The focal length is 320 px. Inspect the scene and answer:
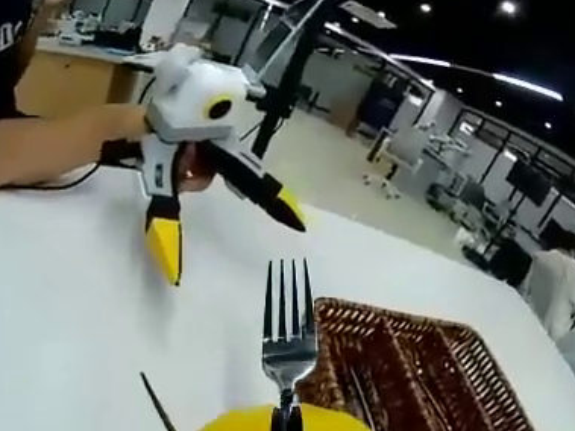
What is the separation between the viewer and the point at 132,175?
1.396ft

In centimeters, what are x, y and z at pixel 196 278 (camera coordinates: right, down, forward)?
(-9.0, 6.1, 30.4)

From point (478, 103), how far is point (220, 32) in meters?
4.867

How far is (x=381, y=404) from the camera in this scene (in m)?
0.240

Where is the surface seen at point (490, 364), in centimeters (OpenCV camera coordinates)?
(24.8, 16.9, 29.9)

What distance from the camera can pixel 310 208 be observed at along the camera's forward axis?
571 mm

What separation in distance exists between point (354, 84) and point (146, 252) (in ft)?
19.161

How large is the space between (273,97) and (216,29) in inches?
214.12

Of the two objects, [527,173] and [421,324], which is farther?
[527,173]

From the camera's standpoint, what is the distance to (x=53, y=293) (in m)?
0.209

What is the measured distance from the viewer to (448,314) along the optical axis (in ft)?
1.515

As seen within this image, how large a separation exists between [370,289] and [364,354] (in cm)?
14.8

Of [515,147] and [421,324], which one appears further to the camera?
[515,147]

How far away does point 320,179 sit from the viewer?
3.428 m

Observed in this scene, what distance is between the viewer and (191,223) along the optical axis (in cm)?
38.2

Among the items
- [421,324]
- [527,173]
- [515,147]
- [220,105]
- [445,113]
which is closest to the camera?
[220,105]

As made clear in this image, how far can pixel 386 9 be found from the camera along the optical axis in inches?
168.33

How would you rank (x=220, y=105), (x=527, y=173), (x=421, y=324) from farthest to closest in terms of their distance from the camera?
(x=527, y=173) → (x=421, y=324) → (x=220, y=105)

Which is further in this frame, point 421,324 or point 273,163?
point 273,163

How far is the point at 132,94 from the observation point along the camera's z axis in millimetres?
1680

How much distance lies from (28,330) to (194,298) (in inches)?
6.11

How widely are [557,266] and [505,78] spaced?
3.836 metres

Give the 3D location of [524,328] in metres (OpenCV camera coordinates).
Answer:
(0.570, 0.244, 0.579)
